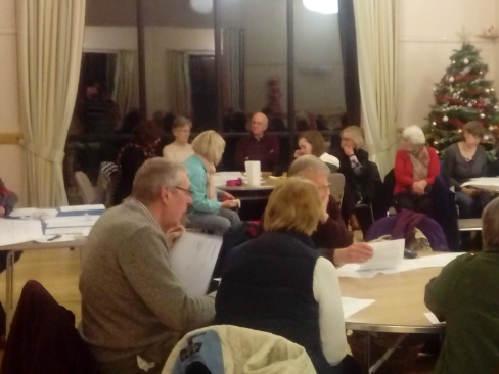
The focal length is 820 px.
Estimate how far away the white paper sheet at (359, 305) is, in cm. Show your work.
Opposite edges: (342, 306), (374, 301)
True size ≈ 12.9 cm
Size in pixels = √((374 − 342)² + (306 − 301)²) = 32 px
Depth = focal length × true size ÷ size in pixels = 820 × 12.9 ÷ 32 = 330.6 cm
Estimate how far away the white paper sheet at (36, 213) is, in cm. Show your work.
Opposite edges: (10, 213), (57, 214)
True size ≈ 31.7 cm
Size in pixels = √((57 − 10)² + (214 − 213)²) = 47 px
Depth = focal length × true size ÷ size in pixels = 820 × 31.7 ÷ 47 = 553.1 cm
